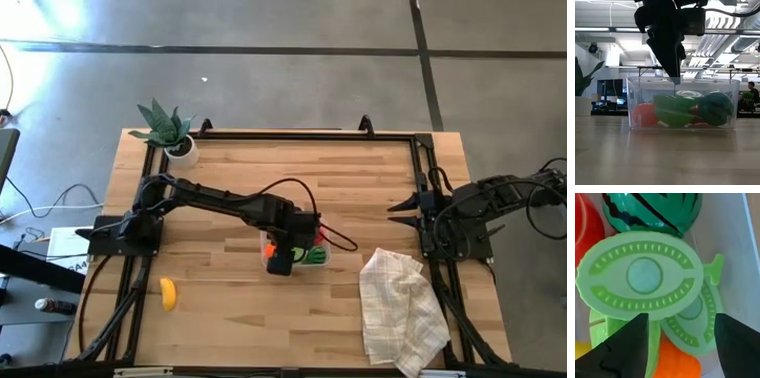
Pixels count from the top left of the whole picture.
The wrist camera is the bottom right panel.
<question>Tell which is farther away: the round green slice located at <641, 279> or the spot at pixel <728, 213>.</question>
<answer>The spot at pixel <728, 213>.</answer>
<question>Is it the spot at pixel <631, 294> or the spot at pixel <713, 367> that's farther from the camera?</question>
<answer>The spot at pixel <713, 367>.</answer>
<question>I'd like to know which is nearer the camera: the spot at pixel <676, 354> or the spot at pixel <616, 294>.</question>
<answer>The spot at pixel <616, 294>.</answer>
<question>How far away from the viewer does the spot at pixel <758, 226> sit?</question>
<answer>8 inches.</answer>
